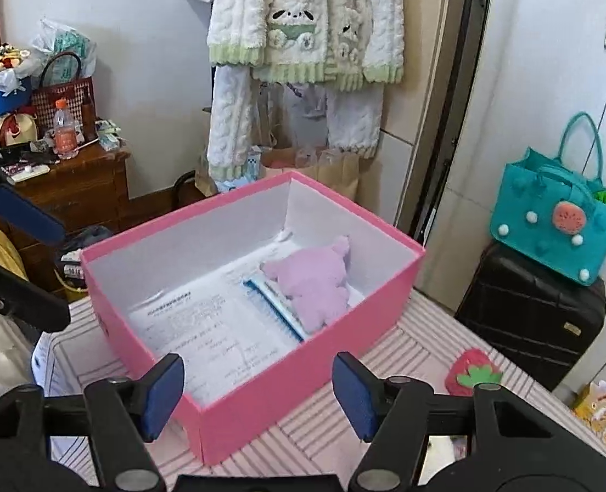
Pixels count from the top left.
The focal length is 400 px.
Where in the image can you see the purple plush?
column 311, row 291

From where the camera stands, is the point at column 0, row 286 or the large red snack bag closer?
not in view

Does the photo show a pink box? Yes or no?
yes

Point to the strawberry plush, then give the depth in inches.
column 473, row 373, 15.4 inches

